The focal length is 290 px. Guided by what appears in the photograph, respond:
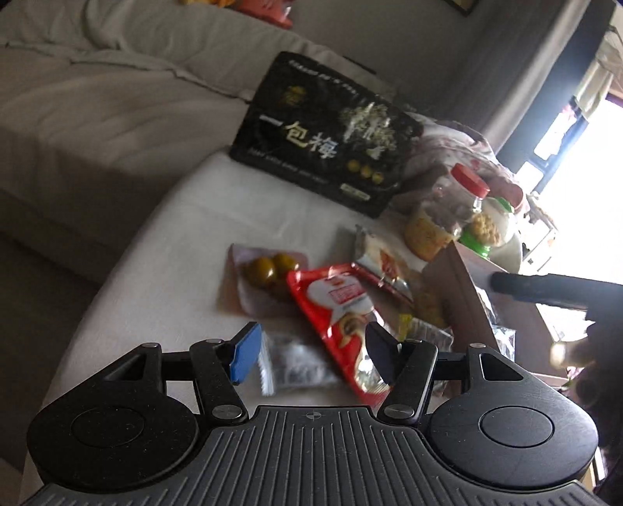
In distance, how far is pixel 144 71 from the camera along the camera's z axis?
0.62 m

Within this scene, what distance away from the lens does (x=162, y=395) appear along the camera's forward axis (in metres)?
0.06

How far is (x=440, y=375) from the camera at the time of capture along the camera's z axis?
0.291ft

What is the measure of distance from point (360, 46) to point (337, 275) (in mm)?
1064

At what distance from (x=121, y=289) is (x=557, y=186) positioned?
119.87 inches

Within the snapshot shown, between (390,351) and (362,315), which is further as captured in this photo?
(362,315)

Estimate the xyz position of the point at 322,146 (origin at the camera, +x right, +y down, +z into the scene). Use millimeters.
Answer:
(13, -148, 371)

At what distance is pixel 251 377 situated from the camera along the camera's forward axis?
179mm

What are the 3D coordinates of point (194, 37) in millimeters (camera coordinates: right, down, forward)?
(-393, -734, 705)

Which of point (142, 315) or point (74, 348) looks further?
point (142, 315)

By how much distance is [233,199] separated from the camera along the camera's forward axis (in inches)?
12.04

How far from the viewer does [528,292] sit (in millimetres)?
168

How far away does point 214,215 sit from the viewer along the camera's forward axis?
274 millimetres

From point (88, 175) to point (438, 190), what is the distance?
57.6cm

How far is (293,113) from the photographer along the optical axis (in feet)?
1.13

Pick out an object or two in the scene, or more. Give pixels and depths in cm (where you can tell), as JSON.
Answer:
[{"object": "white-and-red wrapped snack", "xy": [380, 261], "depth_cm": 30.8}, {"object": "red-lidded jar", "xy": [452, 206], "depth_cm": 39.1}, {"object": "red snack packet", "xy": [335, 308], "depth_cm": 23.3}, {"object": "white bench", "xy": [168, 234], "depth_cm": 22.9}, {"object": "green-capped candy dispenser", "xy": [491, 226], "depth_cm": 41.0}, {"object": "small clear packet", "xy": [296, 362]}]

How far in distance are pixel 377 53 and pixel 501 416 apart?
1227 mm

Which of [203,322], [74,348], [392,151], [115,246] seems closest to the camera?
[74,348]
